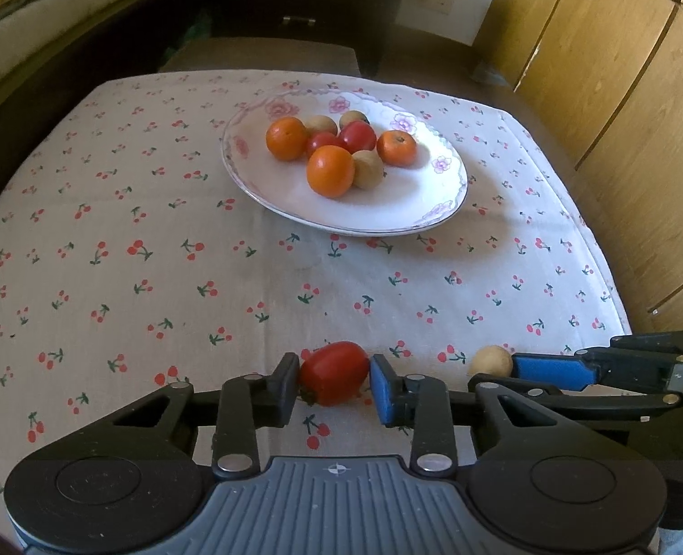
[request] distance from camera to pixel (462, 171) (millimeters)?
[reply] 243 mm
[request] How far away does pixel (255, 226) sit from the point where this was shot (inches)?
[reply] 8.6 in
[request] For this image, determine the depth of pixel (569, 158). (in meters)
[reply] 0.719 m
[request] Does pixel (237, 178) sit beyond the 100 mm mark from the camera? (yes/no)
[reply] Yes
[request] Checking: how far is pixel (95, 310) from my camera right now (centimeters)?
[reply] 16.0 cm
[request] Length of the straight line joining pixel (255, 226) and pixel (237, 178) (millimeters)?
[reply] 37 mm
